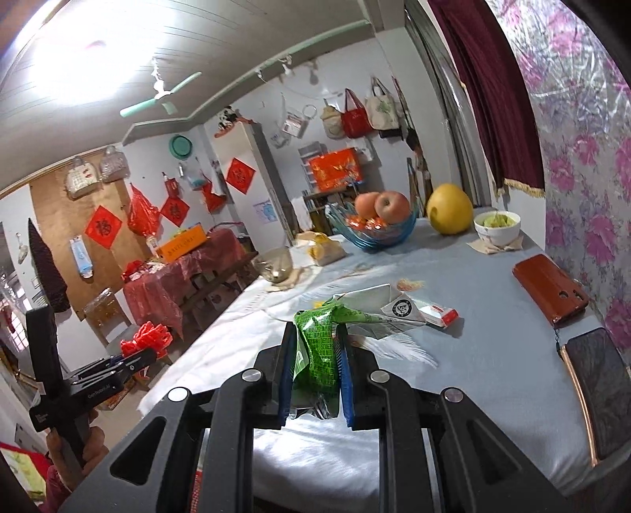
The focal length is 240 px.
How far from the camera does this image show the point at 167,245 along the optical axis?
58.91 inches

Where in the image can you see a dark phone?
(600,387)

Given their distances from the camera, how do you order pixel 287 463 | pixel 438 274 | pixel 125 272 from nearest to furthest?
pixel 287 463 → pixel 438 274 → pixel 125 272

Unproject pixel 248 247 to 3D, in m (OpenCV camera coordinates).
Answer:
(-0.857, -0.265, 2.912)

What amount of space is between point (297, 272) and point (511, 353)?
1.797 ft

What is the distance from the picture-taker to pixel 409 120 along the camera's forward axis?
6.034ft

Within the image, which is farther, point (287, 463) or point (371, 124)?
point (371, 124)

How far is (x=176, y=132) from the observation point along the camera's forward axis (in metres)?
2.392

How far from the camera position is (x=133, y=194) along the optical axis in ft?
6.262

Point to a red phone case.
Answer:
(550,290)

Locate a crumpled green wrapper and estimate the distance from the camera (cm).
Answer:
[318,347], 10.3 cm

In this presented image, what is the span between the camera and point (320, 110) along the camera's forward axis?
214.1 cm

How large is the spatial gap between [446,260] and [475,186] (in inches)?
78.21

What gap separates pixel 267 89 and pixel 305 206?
1.528 m

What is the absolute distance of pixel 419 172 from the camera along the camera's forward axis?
2066 millimetres

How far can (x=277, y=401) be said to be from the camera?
0.068m

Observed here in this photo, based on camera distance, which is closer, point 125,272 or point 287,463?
point 287,463

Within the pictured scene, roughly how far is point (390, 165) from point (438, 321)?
90.39 inches

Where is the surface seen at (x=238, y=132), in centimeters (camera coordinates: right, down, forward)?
(-85.1, -145.7, 220.4)

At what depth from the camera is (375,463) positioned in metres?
0.171
